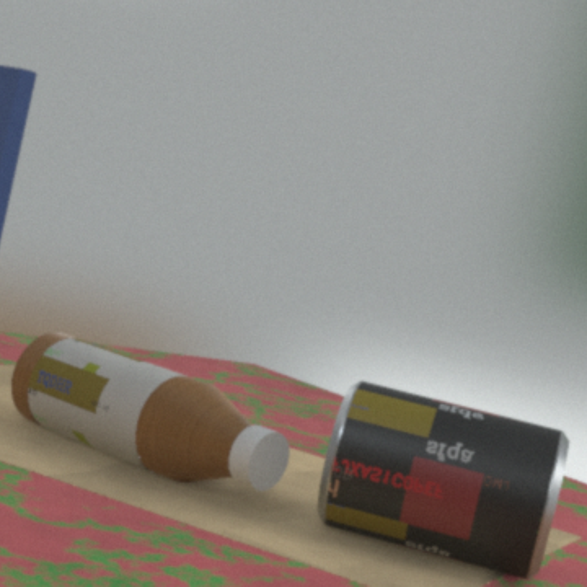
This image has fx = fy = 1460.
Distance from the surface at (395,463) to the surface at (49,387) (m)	0.21 metres
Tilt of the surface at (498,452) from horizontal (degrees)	51°
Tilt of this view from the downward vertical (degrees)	87°
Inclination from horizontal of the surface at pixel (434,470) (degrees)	77°
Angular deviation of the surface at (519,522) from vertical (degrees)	8°
